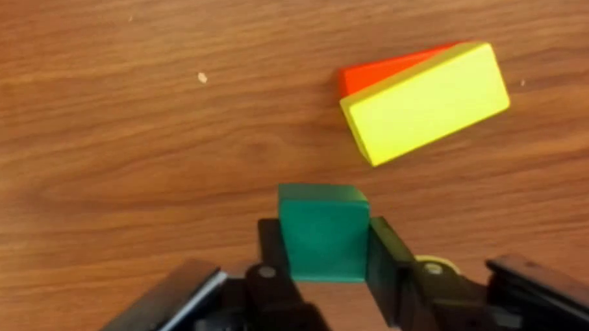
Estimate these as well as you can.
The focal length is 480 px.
estimated width of the yellow block near (445, 94) ... 3 centimeters
nearest pick (the yellow block near (445, 94), the green block near (323, 209)) ... the green block
